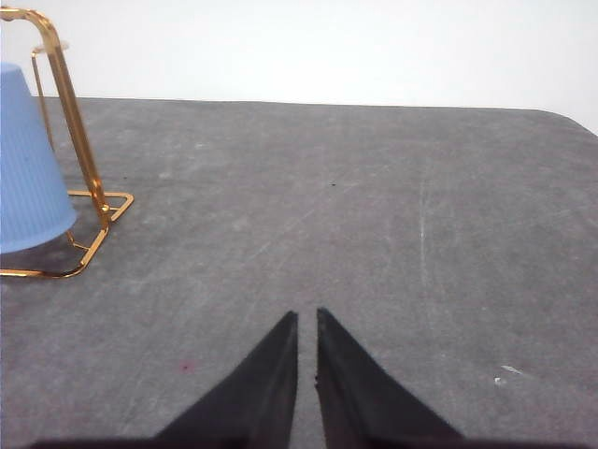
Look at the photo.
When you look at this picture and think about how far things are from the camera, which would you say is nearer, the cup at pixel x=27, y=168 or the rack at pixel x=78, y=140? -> The cup is nearer.
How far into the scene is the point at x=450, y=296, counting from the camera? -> About 31.0cm from the camera.
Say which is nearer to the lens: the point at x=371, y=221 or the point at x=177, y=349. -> The closer one is the point at x=177, y=349.
